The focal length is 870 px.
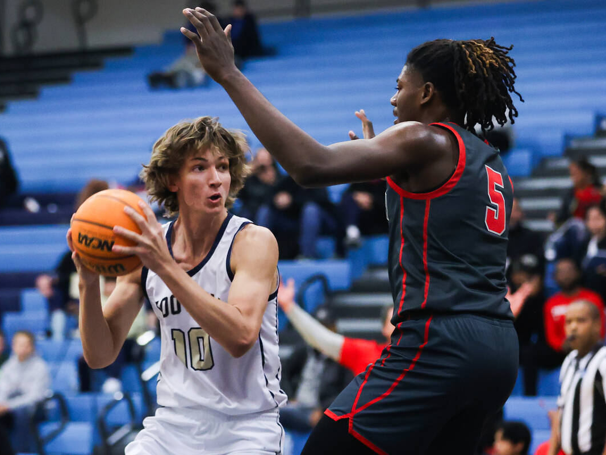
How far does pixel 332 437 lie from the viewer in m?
2.70

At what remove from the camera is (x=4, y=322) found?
957 cm

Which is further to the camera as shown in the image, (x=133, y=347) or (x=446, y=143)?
(x=133, y=347)

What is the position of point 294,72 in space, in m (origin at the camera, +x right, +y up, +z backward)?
(-0.13, 2.39, -13.41)

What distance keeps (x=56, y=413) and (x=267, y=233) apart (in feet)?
18.9

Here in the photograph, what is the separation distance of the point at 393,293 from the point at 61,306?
6.84m

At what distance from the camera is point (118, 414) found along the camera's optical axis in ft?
26.1

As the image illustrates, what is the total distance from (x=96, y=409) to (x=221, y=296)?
5.27 meters

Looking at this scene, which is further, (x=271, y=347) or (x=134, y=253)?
(x=271, y=347)

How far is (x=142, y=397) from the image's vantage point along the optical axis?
7.92m

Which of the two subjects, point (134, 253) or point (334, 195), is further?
point (334, 195)

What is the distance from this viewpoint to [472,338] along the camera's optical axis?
8.66 feet

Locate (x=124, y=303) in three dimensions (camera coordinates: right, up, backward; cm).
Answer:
(-69, -29, -333)

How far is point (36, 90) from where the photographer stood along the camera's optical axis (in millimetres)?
15675

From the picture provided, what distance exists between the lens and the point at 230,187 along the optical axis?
3521mm

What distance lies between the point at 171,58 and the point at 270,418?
12710 mm

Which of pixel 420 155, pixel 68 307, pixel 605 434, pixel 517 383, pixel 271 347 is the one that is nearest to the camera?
pixel 420 155

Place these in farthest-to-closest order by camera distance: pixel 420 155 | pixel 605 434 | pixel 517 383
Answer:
pixel 517 383 → pixel 605 434 → pixel 420 155

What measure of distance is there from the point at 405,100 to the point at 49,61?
49.3 ft

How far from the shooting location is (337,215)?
8.62m

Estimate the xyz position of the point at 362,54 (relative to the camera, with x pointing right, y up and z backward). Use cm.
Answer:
(92, 266, -1341)

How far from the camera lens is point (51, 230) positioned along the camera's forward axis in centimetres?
1102

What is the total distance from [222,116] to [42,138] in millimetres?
3224
